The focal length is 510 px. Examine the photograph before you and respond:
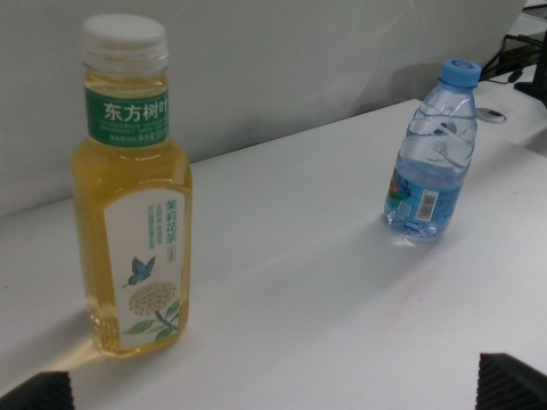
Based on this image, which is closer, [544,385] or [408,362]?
[544,385]

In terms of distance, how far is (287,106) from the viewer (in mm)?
642

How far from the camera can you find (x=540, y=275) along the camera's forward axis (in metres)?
0.466

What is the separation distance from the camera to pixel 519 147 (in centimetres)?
65.3

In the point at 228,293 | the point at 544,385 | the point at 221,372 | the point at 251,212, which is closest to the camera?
the point at 544,385

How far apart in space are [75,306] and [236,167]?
230 mm

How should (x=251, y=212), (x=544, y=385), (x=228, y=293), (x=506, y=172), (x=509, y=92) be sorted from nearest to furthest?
(x=544, y=385) → (x=228, y=293) → (x=251, y=212) → (x=506, y=172) → (x=509, y=92)

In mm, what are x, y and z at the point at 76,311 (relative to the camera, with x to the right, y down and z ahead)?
(-138, 75, 370)

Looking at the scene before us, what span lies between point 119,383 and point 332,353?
142 millimetres

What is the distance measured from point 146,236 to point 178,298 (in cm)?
6.5

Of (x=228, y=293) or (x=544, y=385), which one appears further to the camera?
(x=228, y=293)

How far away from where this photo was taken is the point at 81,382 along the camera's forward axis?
325 millimetres

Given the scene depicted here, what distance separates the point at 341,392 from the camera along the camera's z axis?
33.6 centimetres

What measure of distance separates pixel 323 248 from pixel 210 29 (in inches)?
9.44

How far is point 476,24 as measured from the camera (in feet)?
2.796

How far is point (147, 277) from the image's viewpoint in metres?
0.308

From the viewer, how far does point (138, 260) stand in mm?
296

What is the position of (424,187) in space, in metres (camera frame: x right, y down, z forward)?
(0.135, -0.016, 0.456)

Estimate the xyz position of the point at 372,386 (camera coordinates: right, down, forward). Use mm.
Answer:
(66, 122, 343)

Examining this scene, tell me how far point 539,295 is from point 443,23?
0.484 meters

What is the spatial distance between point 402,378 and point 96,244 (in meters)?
0.221

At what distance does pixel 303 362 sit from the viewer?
1.150 ft

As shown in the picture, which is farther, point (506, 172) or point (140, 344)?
point (506, 172)
